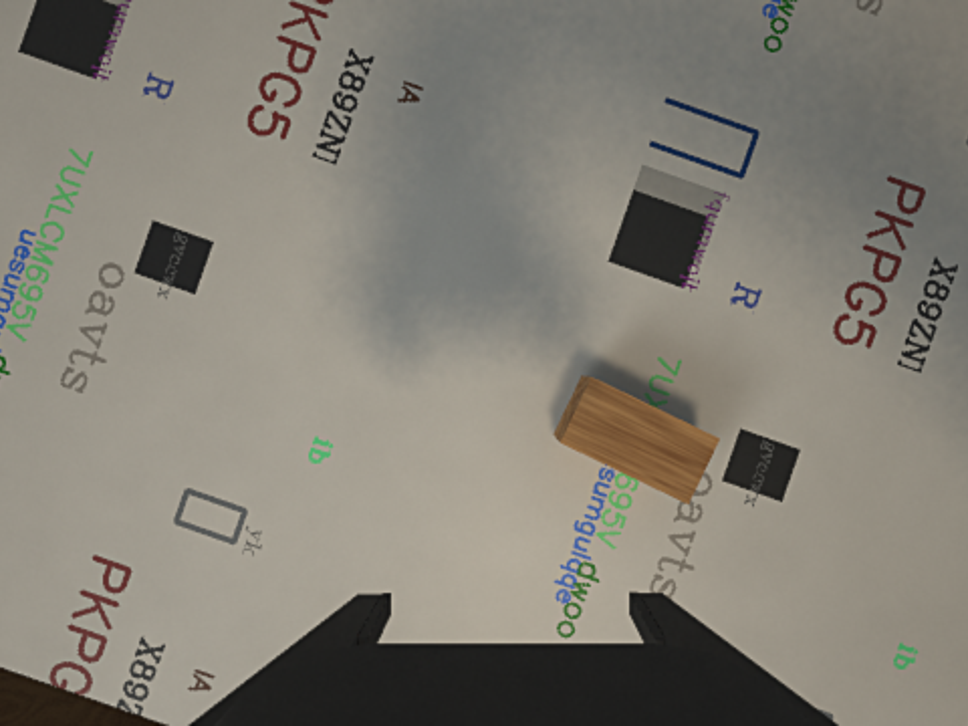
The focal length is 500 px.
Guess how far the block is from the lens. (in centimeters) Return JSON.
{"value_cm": 22.2}
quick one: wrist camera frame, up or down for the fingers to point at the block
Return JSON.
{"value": "up"}
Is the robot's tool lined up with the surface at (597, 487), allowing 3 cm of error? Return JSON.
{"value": false}
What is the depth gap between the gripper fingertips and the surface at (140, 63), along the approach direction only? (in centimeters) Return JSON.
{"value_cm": 10.9}
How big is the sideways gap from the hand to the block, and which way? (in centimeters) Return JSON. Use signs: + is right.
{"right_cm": 5.6}
